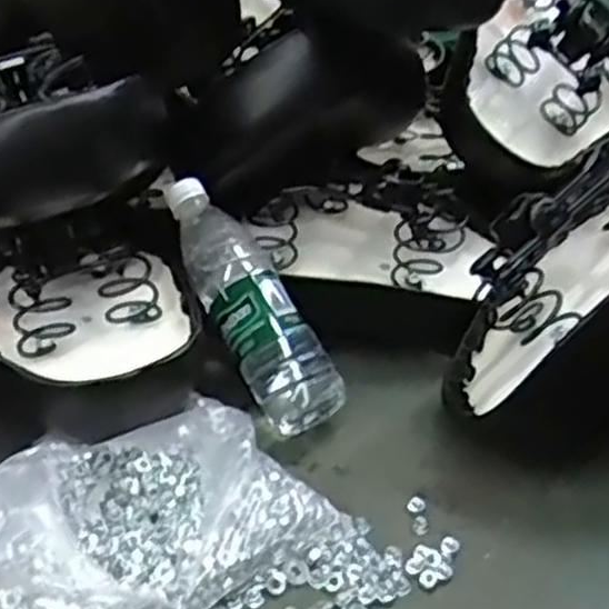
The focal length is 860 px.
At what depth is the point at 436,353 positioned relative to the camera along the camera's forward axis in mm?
759

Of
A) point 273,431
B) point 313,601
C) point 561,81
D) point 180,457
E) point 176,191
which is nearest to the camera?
point 313,601

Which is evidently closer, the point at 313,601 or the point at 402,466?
the point at 313,601

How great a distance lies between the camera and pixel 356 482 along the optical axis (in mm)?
613

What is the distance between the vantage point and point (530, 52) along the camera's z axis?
0.802 meters

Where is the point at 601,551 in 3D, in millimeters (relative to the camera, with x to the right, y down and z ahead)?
(196, 163, 561)

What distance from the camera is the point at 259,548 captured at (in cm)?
53.4

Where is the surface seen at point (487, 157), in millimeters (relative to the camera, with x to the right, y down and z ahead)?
(171, -137, 812)

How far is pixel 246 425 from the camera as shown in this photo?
0.613 m

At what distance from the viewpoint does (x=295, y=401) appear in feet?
2.138

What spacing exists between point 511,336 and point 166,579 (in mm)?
320

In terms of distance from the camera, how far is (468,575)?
0.542 meters

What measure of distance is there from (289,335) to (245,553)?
0.187 metres

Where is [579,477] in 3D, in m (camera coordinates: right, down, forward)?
(0.197, 0.124, 0.611)

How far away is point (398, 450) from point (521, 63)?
395mm

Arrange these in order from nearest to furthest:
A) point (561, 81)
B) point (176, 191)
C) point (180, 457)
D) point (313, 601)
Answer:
point (313, 601)
point (180, 457)
point (176, 191)
point (561, 81)

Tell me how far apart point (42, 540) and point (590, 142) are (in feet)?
2.038

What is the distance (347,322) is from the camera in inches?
31.85

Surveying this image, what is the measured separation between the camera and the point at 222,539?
53.4 centimetres

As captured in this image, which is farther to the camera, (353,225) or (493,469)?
(353,225)

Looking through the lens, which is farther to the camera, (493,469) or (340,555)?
(493,469)

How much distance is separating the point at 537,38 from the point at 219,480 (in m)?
0.502

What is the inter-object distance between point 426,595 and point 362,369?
28.3 centimetres
